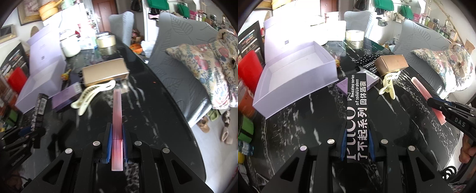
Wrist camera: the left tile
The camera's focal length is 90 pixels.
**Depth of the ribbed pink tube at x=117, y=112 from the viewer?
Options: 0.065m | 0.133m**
0.133m

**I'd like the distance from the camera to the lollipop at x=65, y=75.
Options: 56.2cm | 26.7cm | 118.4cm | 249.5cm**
26.7cm

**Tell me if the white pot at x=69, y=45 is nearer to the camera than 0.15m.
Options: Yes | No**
No

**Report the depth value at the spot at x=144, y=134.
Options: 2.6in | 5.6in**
5.6in

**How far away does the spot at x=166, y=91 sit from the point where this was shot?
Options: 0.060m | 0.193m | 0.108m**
0.193m

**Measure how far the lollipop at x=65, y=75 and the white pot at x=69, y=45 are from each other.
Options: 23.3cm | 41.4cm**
23.3cm

